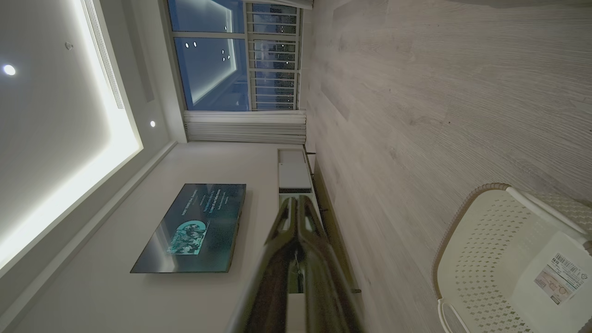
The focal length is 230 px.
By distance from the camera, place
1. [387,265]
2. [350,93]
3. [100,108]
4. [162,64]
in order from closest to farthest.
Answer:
1. [387,265]
2. [350,93]
3. [100,108]
4. [162,64]

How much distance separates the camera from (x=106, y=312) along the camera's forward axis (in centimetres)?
148.9

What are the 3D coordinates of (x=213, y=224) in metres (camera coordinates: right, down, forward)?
(-0.748, 0.531, 2.111)

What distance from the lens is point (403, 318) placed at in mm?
953

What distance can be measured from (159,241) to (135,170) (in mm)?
1833

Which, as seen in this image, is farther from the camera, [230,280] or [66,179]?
[66,179]

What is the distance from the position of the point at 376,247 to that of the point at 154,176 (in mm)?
2987

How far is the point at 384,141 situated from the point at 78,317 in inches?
86.66

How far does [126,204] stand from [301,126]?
105.47 inches

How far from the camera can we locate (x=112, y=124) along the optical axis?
3151 millimetres

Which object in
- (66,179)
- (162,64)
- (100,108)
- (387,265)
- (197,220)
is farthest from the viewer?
(162,64)

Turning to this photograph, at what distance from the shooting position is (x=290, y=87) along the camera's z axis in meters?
4.18

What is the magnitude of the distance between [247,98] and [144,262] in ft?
10.50

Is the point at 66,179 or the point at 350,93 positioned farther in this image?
the point at 66,179

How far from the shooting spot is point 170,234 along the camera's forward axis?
6.601ft

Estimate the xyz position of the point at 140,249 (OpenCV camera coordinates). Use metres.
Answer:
(-1.337, 0.712, 1.971)

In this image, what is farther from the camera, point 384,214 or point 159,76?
point 159,76

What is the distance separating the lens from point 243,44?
3.93 meters

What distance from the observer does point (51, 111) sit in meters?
2.37

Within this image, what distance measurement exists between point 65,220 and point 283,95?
341.9 centimetres

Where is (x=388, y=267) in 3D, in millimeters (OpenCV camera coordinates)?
(440, 473, 1081)

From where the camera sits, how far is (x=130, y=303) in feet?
5.06

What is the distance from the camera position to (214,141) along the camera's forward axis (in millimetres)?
4165
